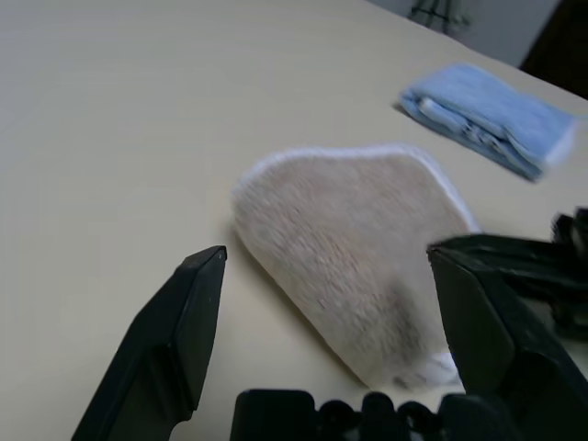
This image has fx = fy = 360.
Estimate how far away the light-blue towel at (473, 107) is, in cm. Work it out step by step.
True size ≈ 16.1 cm
Endpoints: (420, 80), (567, 156)
Size in pixels = √((567 − 420)² + (156 − 80)²) = 165 px
Distance = focal length × true size / size in pixels = 360 × 16.1 / 165 = 35.1 cm
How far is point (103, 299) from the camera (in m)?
0.18
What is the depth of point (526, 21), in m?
1.83
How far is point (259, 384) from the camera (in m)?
0.17
